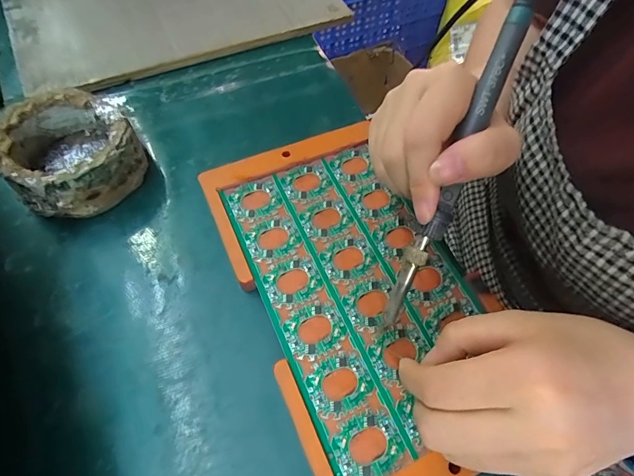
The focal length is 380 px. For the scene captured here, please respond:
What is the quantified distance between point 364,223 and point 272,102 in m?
0.14

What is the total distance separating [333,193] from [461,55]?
1.08 metres

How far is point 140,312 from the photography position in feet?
0.80

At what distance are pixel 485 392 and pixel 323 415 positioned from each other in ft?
0.30

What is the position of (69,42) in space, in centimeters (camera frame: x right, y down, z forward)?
(-21.7, -17.3, 35.7)

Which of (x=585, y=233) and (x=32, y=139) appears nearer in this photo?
(x=585, y=233)

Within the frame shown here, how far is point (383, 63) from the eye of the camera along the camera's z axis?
1123mm

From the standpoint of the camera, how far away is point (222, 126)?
322 mm

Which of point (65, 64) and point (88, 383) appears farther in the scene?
point (65, 64)

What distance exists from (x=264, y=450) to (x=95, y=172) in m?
0.20

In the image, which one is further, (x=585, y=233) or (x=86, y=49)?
(x=86, y=49)

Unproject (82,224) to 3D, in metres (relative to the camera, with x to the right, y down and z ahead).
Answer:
(-0.160, -0.009, 0.273)

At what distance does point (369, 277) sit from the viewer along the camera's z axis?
0.24m

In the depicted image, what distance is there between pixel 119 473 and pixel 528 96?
316 millimetres

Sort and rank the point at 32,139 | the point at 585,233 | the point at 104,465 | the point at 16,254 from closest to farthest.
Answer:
the point at 585,233 < the point at 104,465 < the point at 16,254 < the point at 32,139

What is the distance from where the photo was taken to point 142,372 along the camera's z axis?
0.23 meters

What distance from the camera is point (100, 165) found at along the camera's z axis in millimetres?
253

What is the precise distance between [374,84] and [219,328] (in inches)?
41.46

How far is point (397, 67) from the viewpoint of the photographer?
1139 millimetres

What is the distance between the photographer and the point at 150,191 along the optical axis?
0.29 metres

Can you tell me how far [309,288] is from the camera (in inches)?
9.44

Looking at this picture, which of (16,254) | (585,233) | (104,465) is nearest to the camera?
(585,233)

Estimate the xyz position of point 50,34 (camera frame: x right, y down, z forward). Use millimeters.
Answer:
(-234, -180, 358)
